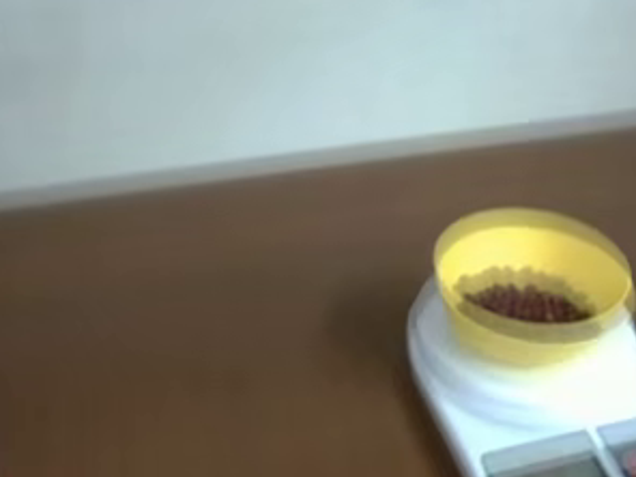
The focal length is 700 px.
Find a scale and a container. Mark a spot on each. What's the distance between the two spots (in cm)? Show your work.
Scale: at (553, 430), depth ≈ 41.0 cm
Container: at (521, 246), depth ≈ 48.3 cm
Offset in the image plane ≈ 10.8 cm
Depth offset = 48.3 - 41.0 = 7.3 cm
Total distance = √(offset in the image plane² + depth offset²) = √(10.8² + 7.3²) = 13.0 cm
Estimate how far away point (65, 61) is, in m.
0.631
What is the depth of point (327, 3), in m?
0.661
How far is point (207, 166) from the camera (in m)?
0.720
